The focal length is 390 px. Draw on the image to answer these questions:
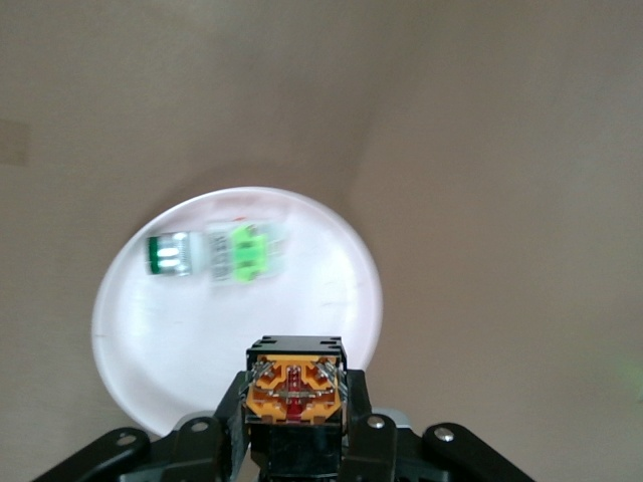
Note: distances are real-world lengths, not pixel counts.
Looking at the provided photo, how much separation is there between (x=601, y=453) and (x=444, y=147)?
415mm

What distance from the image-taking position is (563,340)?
38.3 centimetres

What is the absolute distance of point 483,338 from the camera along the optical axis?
0.349 m

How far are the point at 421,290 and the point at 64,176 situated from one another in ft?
0.848

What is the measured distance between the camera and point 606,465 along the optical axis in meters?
0.452

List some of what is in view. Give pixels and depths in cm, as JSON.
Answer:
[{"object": "orange switch", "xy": [293, 390], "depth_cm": 13.3}]

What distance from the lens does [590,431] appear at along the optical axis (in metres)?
0.429

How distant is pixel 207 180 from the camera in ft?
0.810

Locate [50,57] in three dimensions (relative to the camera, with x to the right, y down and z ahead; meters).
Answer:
(-0.148, -0.102, 0.209)

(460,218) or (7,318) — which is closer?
(7,318)

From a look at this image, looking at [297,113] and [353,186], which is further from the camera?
[353,186]

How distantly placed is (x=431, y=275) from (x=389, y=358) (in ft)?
0.253

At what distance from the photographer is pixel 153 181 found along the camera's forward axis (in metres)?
0.237

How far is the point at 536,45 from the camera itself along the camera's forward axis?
30.1 centimetres

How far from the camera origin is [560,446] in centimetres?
41.8

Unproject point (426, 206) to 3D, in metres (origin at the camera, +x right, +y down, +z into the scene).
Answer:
(0.079, -0.030, 0.301)

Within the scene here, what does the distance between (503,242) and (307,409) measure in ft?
0.866

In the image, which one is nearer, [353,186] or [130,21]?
[130,21]
